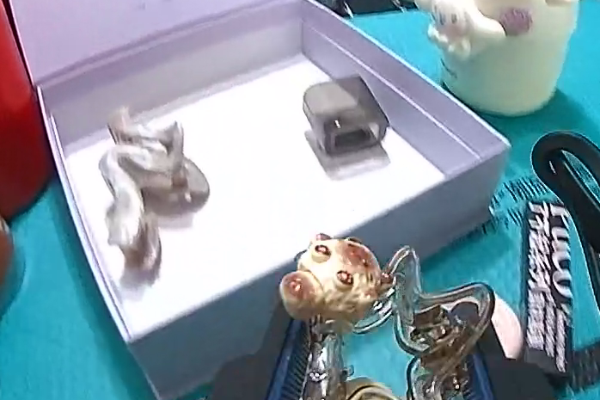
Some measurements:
(1) Is the open white gift box @ [448, 190] found to the left or right of the grey case @ [343, 122] in this wrist-cam image?
Solution: right
(2) Left or right: which way does the open white gift box @ [448, 190] travel to reach the beige hair clip in this shot?
Solution: left
(3) I need the cream bottle at the beige hair clip. Do I move it left or right in the picture?
Solution: left
(4) Do you think the grey case @ [343, 122] is narrow enough for the gripper fingers if they open to 10 centimeters? (Y/N)
Solution: Y.
